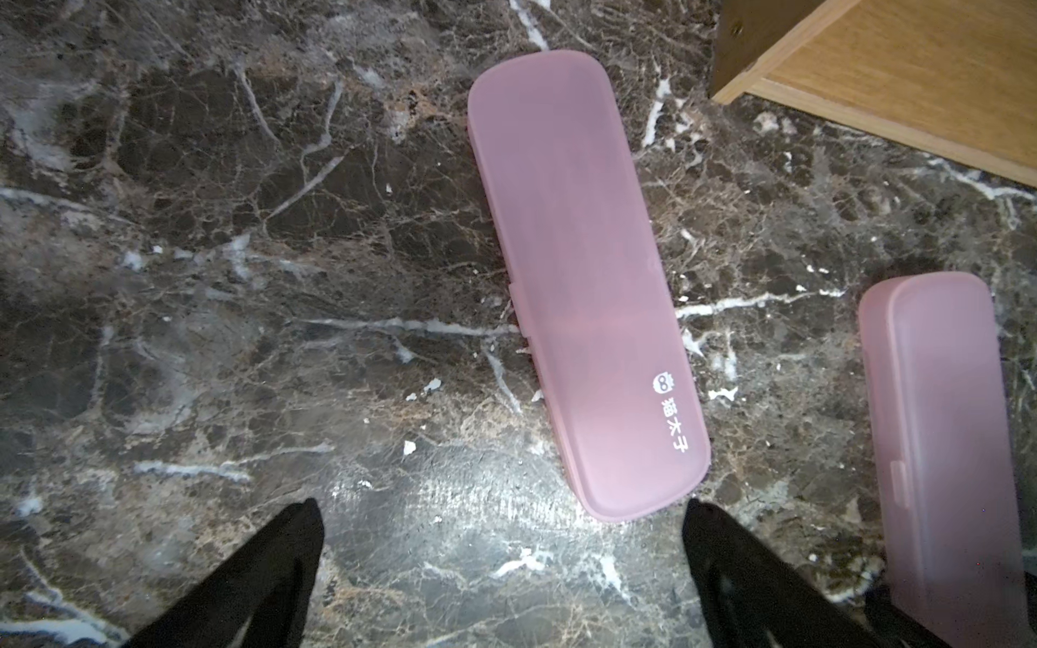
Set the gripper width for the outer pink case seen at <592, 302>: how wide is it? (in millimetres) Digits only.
75
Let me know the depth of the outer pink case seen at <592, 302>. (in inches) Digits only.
6.9
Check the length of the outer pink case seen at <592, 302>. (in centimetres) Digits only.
22.0
